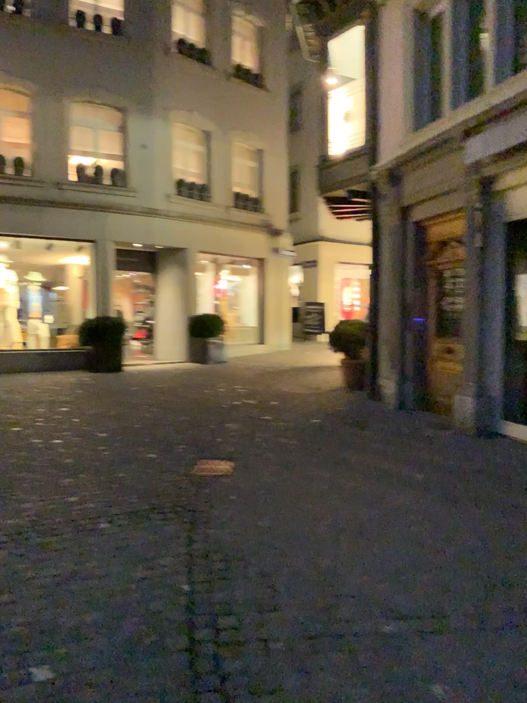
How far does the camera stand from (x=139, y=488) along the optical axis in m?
4.28

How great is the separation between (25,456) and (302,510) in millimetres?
2567

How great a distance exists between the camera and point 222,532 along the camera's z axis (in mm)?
3471

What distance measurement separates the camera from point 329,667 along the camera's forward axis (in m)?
2.17

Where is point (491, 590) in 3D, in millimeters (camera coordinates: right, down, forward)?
(1066, 1148, 2715)

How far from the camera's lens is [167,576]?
9.50 feet

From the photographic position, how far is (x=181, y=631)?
2412 millimetres

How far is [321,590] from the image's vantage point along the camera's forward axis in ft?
9.05

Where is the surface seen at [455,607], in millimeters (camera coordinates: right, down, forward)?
(852, 1159, 2568)

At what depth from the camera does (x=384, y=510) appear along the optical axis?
12.5ft

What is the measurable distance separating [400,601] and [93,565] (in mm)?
1536

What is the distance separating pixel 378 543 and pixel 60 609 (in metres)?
1.71

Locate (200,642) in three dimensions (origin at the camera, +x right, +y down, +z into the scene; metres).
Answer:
(-0.25, 1.20, 2.34)

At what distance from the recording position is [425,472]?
4.59 metres

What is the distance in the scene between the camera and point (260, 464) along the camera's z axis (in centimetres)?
498
